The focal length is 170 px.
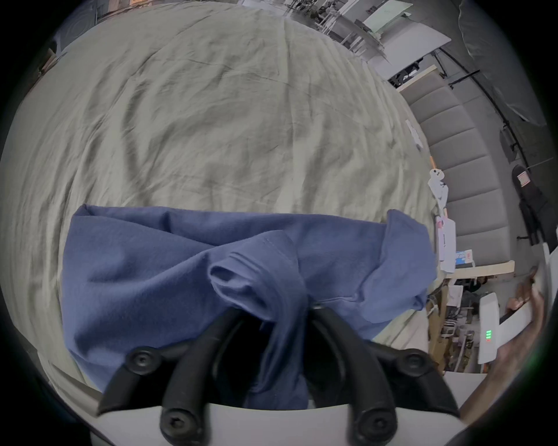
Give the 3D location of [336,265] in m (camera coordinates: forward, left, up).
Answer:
(0.147, -0.054, -0.039)

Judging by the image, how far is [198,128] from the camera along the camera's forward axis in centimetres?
11.8

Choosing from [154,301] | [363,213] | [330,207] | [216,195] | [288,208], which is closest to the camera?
[154,301]

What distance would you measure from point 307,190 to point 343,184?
0.191ft

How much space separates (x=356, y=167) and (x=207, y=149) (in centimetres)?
18.8

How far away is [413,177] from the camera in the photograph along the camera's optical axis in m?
0.334

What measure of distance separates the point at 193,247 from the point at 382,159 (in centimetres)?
32.4

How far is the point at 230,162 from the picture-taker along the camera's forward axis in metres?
0.127

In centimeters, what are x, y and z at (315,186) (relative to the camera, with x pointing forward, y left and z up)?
(16.3, -3.7, 3.8)

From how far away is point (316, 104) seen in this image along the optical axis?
0.641 feet

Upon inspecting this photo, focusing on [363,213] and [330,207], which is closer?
[330,207]

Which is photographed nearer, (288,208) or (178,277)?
(178,277)

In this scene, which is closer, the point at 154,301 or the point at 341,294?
the point at 154,301

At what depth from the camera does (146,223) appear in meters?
0.094

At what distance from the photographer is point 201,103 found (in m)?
0.122

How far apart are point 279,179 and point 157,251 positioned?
11.5cm

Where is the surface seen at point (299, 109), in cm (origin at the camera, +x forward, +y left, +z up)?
(17.6, -2.5, 14.4)

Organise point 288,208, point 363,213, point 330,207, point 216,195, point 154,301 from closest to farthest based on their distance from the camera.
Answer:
1. point 154,301
2. point 216,195
3. point 288,208
4. point 330,207
5. point 363,213

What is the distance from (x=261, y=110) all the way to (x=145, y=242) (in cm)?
16.5

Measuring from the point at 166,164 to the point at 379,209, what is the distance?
10.31 inches

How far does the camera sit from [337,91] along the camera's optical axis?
0.239m

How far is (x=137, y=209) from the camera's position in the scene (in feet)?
0.296

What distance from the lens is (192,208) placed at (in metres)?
0.111
